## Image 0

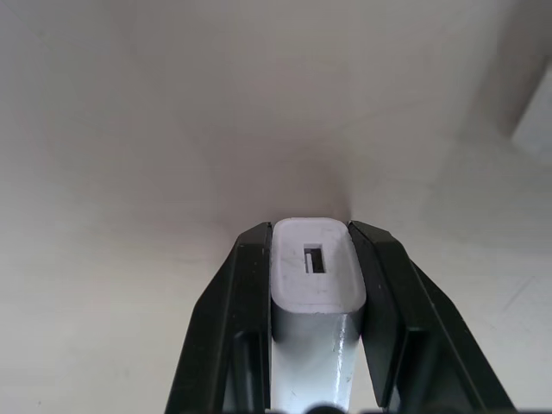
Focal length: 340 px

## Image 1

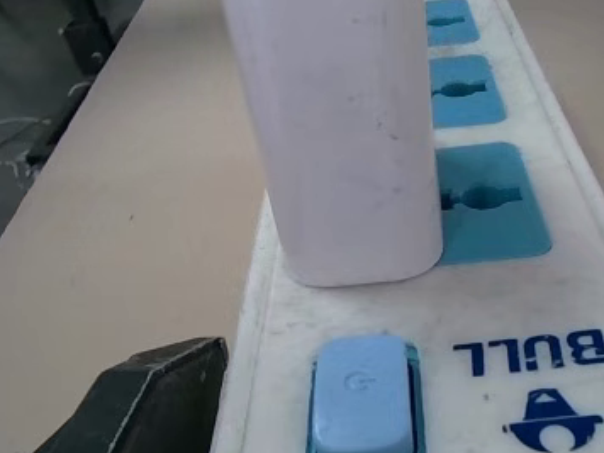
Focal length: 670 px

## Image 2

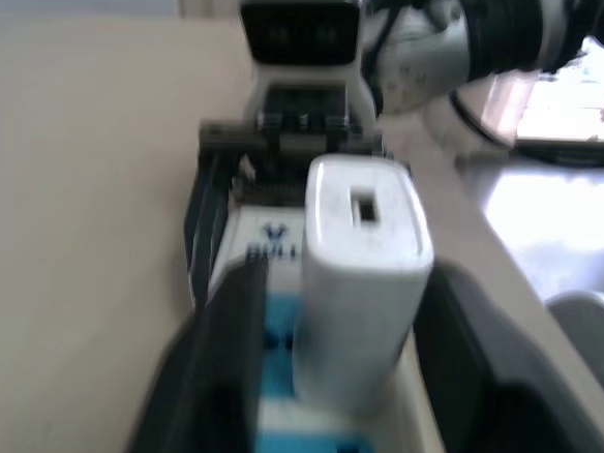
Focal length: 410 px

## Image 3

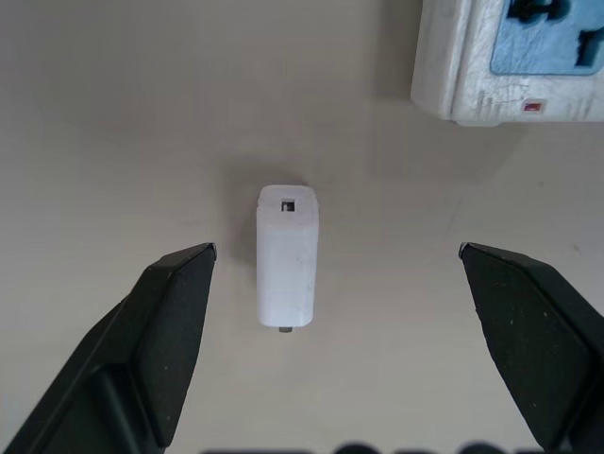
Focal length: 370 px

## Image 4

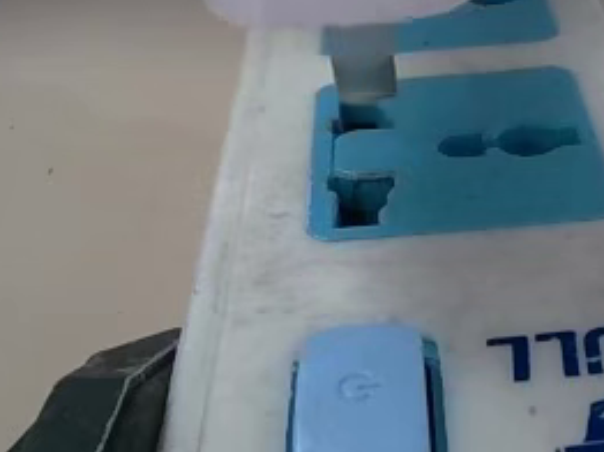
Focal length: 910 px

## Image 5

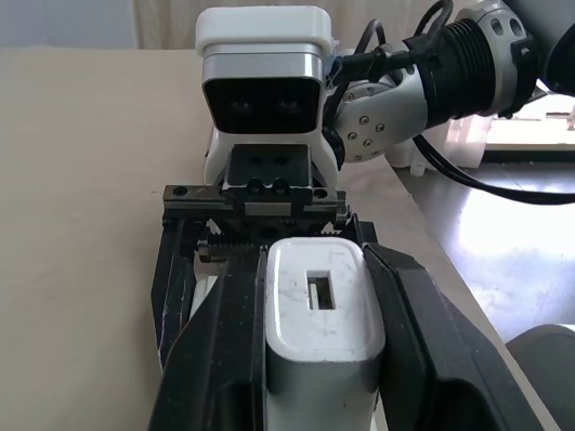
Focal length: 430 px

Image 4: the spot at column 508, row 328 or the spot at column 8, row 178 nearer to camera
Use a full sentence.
Between the spot at column 508, row 328 and the spot at column 8, row 178, the lens is nearest to the spot at column 508, row 328.
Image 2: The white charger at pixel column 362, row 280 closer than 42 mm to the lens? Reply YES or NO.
NO
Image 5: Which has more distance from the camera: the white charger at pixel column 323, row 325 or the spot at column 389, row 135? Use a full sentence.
Checking the spot at column 389, row 135 against the white charger at pixel column 323, row 325, the farther from the camera turns out to be the spot at column 389, row 135.
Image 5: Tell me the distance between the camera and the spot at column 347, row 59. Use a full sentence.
The depth of the spot at column 347, row 59 is 183 mm.
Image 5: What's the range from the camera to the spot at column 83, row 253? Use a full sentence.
The photo places the spot at column 83, row 253 at a depth of 232 mm.
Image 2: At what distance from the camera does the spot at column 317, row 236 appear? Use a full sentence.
The spot at column 317, row 236 lies at roughly 85 mm from the camera.
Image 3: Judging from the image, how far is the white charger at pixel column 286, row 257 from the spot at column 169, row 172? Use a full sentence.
Measured point to point, the white charger at pixel column 286, row 257 and the spot at column 169, row 172 are 57 mm apart.
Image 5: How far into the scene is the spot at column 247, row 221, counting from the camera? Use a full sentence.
From where the picture was taken, the spot at column 247, row 221 is about 173 mm away.
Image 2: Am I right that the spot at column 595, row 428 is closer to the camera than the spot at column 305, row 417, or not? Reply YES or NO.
YES
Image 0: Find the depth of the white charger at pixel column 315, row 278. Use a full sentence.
The white charger at pixel column 315, row 278 sits 81 mm from the camera.
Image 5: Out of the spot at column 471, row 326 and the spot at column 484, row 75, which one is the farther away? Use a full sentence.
Between the spot at column 471, row 326 and the spot at column 484, row 75, the greater distance from the camera belongs to the spot at column 484, row 75.
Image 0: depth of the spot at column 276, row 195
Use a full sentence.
The depth at the spot at column 276, row 195 is 98 mm.
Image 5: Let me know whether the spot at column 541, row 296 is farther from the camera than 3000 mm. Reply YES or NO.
NO
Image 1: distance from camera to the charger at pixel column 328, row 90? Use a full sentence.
The distance between the lens and the charger at pixel column 328, row 90 is 77 mm.
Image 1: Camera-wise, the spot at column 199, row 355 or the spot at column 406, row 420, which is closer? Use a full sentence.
Between the spot at column 199, row 355 and the spot at column 406, row 420, the one more in the foreground is the spot at column 406, row 420.
